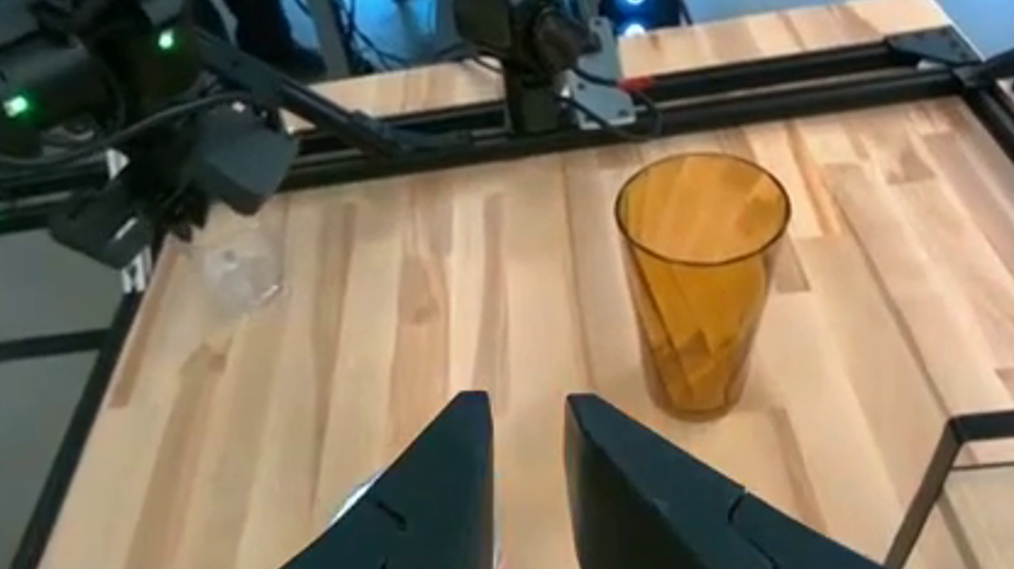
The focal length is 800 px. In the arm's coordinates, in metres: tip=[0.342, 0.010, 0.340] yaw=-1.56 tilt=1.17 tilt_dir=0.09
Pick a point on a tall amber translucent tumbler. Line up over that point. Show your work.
Tall amber translucent tumbler: at (700, 206)
Going straight down, the gripper lands: below the picture
Offset right in the picture ≈ 0.084 m
Offset up in the picture ≈ 0.303 m
Picture right, in the arm's axes = (cos(yaw), sin(yaw)) = (cos(-1.56), sin(-1.56)) = (0.011, -1.000)
Picture up, in the arm's axes = (-sin(yaw), cos(yaw)) = (1.000, 0.011)
Move = offset right × picture right + offset up × picture up = 0.084 × (0.011, -1.000) + 0.303 × (1.000, 0.011) = (0.304, -0.081) m
New position = tip + move = (0.342, 0.010) + (0.304, -0.081) = (0.646, -0.071) m
Length of the move = √(0.304² + (-0.081)²) = 0.315 m
Already lined up (within 0.02 m)? 0.315 ≥ 0.02, so no
